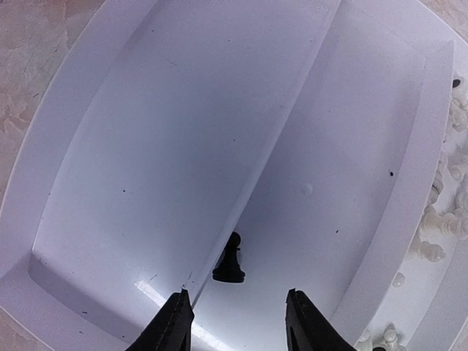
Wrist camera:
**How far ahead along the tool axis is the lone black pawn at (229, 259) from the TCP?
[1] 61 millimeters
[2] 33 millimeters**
[2] 33 millimeters

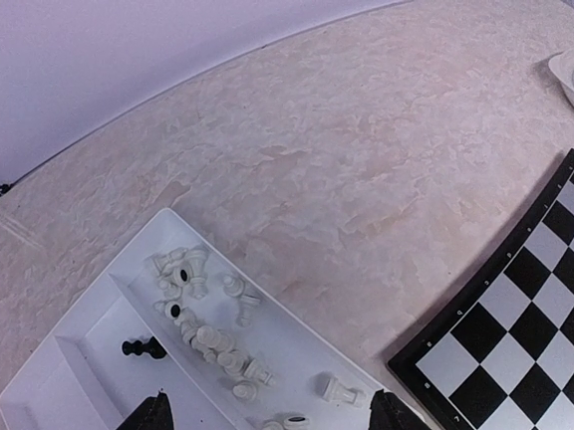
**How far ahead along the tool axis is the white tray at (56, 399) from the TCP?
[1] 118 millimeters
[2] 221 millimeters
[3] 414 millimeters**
[1] 118 millimeters

